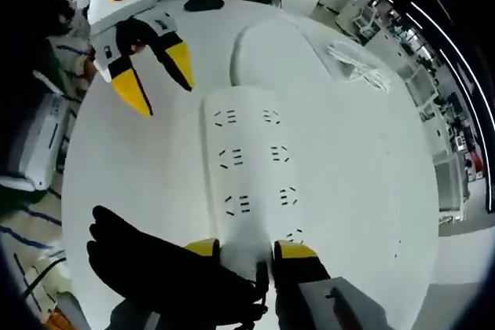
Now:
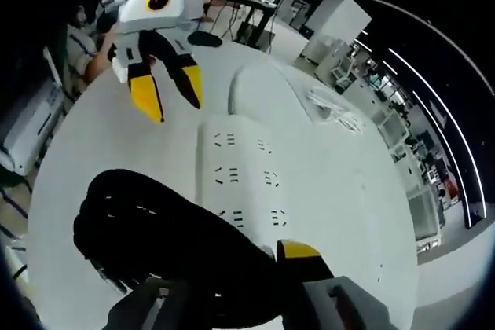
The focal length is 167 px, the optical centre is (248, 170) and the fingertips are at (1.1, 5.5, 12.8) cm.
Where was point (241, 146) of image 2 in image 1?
[243, 122]
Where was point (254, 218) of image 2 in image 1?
[261, 200]
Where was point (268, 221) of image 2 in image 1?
[276, 202]
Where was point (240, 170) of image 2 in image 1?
[243, 150]
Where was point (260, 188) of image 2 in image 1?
[267, 166]
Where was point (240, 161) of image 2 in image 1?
[242, 140]
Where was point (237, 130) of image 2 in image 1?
[239, 105]
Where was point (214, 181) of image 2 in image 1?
[219, 166]
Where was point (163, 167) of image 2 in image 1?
[169, 159]
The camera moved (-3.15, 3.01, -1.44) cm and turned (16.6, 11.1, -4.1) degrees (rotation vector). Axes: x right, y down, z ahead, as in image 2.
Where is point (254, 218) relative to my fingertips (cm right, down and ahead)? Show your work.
Same point in image 1: (261, 200)
Lens distortion: small
Corrected for the turn = (261, 200) rotated by (-16.6, -11.1, 4.1) degrees = (224, 254)
Parallax in y = 254 - 218 = 36 px
Pixels from centre = 254 - 170 = 84 px
Depth = (focal length * move down - pixels from centre * move ahead) / parallax = (167 * 3.01 - 84 * (-1.44)) / 36 = (502.67 - (-120.96)) / 36 = 623.63 / 36 = 17.3 cm
Right of the camera = (x - centre x) * depth / focal length = (254 - 248) * 17.3 / 167 = 0.6 cm
Down from the camera = (y - centre y) * depth / focal length = (218 - 170) * 17.3 / 167 = 5.0 cm
Offset = (right, down, depth) - fingertips = (0.6, 5.0, 17.3) - (1.1, 5.5, 12.8) = (-0.5, -0.5, 4.5) cm
Between the fingers? no
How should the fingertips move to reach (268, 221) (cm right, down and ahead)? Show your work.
Same point in image 1: (276, 202)
Lens distortion: small
Corrected for the turn = (276, 202) rotated by (-16.6, -11.1, 4.1) degrees = (240, 257)
Parallax in y = 257 - 221 = 36 px
Pixels from centre = 257 - 170 = 87 px
Depth = (focal length * move down - pixels from centre * move ahead) / parallax = (167 * 3.01 - 87 * (-1.44)) / 36 = (502.67 - (-125.28)) / 36 = 627.95 / 36 = 17.4 cm
Right of the camera ≈ 2.2 cm
Down from the camera ≈ 5.6 cm
Offset = (right, down, depth) - fingertips = (2.2, 5.6, 17.4) - (1.1, 5.5, 12.8) = (1.1, 0.1, 4.6) cm
Between the fingers? no
